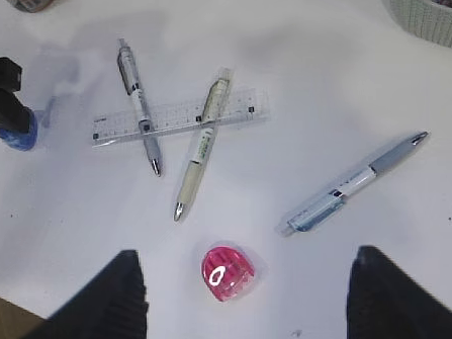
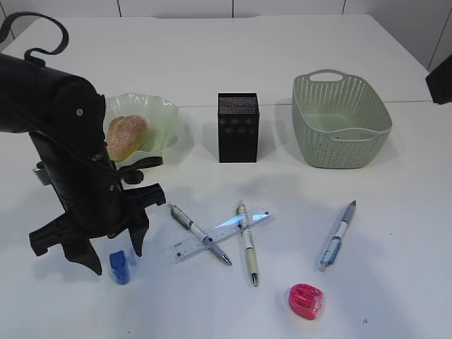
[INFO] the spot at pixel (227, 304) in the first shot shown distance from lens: 419 mm
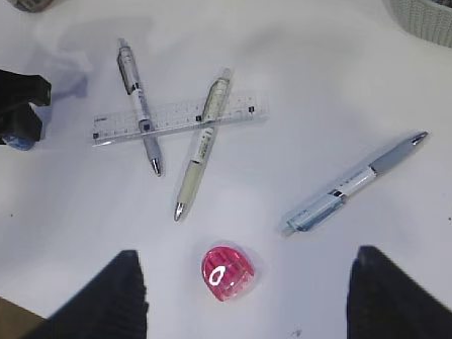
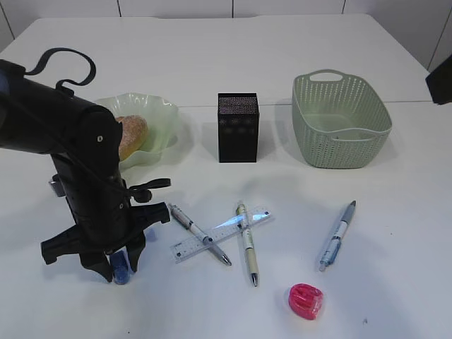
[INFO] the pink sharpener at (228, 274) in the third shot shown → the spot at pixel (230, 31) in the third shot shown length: 232 mm
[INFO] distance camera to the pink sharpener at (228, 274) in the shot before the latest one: 407 mm
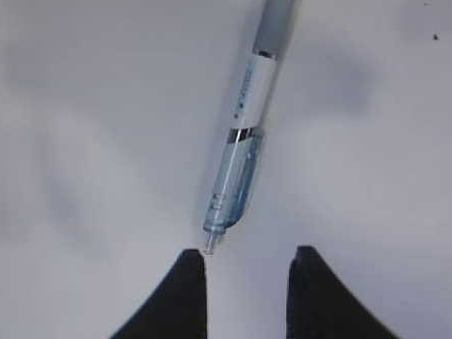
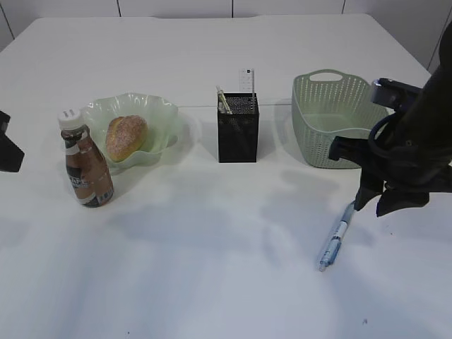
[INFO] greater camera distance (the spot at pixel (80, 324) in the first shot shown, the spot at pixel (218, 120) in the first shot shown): the spot at pixel (218, 120) in the first shot shown
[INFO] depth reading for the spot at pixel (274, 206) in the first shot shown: 429 mm
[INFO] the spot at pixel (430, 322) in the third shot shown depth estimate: 83 mm
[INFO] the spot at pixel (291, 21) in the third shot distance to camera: 469 mm
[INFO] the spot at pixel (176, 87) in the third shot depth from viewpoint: 480 mm
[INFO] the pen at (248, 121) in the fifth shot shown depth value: 215 mm
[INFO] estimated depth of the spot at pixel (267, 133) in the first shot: 447 mm
